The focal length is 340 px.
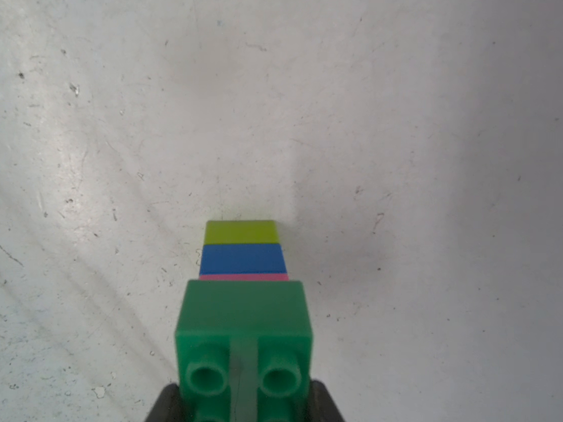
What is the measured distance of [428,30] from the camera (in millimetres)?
132

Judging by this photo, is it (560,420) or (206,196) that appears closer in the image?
(206,196)

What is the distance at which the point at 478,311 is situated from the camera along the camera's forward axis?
19.3 centimetres

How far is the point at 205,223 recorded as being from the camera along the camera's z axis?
0.151 metres

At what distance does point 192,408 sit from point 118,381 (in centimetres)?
12.4

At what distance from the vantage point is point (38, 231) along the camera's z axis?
14.1 centimetres

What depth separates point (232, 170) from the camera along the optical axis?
142mm

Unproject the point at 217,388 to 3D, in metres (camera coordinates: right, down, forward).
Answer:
(-0.016, 0.041, 0.082)

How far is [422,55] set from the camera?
0.135 meters

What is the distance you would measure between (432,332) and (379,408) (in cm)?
5.9

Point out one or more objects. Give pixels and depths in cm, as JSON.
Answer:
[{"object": "dark-green brick", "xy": [242, 321], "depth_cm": 8.7}]

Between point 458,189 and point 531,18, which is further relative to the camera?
point 458,189

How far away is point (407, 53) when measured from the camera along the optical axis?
0.134 meters

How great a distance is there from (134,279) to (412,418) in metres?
0.188

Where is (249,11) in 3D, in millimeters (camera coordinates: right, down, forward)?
(-12, -66, 120)

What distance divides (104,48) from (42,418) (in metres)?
0.201

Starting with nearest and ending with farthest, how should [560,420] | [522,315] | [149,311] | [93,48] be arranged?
[93,48] → [149,311] → [522,315] → [560,420]

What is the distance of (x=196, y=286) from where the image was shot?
3.84 inches
